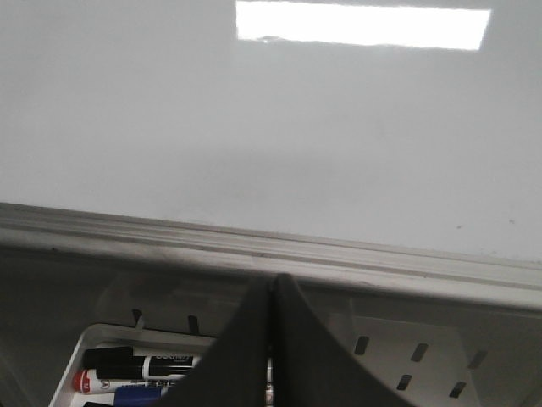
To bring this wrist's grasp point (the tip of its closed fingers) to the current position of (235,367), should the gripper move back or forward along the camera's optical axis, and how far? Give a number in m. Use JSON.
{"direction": "back", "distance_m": 0.045}

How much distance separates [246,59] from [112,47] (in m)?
0.07

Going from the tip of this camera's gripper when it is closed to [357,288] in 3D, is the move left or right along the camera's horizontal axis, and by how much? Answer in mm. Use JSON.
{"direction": "right", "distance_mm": 36}

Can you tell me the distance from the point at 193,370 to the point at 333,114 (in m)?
0.15

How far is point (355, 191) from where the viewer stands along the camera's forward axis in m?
0.20

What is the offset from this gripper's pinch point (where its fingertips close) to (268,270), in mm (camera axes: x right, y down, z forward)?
(-3, 2, 66)

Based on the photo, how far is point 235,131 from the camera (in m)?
0.20

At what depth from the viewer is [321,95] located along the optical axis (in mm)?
202

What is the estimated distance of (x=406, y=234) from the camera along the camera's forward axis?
0.619 feet

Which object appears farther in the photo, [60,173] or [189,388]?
[60,173]

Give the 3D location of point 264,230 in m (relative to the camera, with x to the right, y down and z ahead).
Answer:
(-0.005, 0.016, 0.189)

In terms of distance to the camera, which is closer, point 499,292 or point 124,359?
point 499,292

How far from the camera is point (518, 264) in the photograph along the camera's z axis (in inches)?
7.22

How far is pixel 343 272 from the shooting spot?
0.18m

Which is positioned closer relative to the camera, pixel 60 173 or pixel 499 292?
pixel 499 292

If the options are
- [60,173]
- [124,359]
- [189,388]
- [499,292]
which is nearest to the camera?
[189,388]

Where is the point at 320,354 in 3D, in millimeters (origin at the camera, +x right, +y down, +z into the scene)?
(8, 29, 76)

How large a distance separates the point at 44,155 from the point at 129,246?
62mm

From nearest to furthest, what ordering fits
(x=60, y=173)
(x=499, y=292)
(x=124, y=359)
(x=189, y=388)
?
(x=189, y=388) → (x=499, y=292) → (x=60, y=173) → (x=124, y=359)

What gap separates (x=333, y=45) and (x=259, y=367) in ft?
0.56

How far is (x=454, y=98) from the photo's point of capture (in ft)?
0.66

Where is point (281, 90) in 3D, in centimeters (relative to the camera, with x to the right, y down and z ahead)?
(0.3, -5.1, 20.3)

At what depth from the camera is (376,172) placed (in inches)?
7.75

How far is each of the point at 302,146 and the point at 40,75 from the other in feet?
0.43

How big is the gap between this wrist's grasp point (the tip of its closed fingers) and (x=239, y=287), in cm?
8.5

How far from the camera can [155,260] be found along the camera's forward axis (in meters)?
0.19

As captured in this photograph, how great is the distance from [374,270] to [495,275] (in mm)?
52
